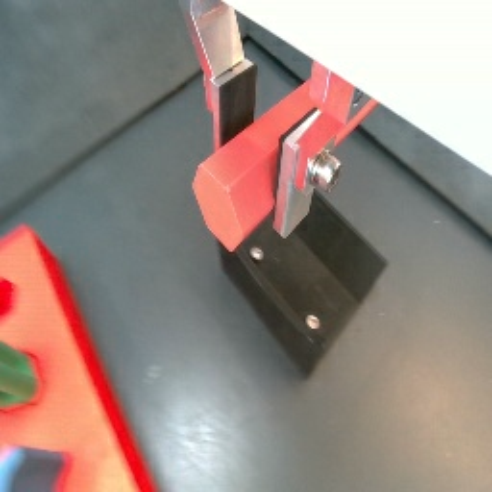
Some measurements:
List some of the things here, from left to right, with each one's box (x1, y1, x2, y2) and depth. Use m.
1. red board: [0, 227, 156, 492], 0.220 m
2. black metal bracket: [221, 194, 386, 373], 0.300 m

